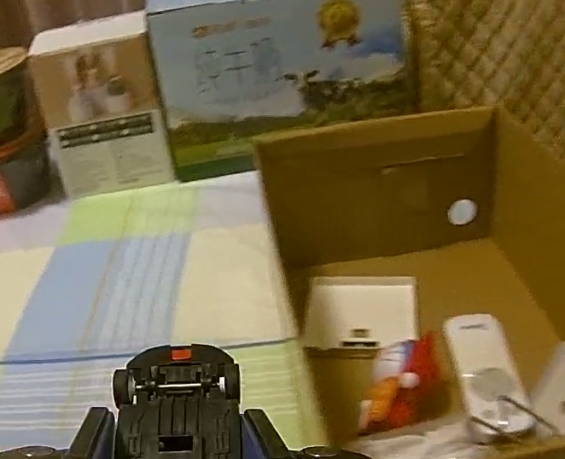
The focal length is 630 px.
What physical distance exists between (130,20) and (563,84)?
57.6 cm

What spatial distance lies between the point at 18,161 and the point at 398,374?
1.640 ft

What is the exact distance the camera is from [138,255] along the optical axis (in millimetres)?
611

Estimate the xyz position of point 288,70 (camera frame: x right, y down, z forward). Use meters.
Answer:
(0.010, -0.172, 0.682)

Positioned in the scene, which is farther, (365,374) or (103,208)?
(103,208)

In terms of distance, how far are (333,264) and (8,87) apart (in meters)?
0.395

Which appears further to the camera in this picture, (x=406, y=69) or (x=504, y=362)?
(x=406, y=69)

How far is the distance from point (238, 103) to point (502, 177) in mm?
302

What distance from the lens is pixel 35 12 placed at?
4.953 feet

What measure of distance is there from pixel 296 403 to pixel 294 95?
0.375 m

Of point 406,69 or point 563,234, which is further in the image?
point 406,69

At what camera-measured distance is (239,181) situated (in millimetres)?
721

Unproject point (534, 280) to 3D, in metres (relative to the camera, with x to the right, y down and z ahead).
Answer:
(0.207, 0.038, 0.495)

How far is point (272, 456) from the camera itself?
0.343 ft

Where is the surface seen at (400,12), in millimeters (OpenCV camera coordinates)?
(135, -237, 671)

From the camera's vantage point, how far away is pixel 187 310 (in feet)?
1.753

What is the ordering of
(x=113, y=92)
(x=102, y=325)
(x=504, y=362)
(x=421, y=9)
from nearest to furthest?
(x=504, y=362) → (x=102, y=325) → (x=113, y=92) → (x=421, y=9)

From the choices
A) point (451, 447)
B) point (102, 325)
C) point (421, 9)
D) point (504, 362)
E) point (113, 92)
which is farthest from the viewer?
point (421, 9)

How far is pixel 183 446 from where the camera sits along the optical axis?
0.128m

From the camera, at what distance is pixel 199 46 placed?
0.652 metres

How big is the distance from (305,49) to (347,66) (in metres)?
0.051

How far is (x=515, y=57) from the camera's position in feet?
2.609

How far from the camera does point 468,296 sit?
51.2cm
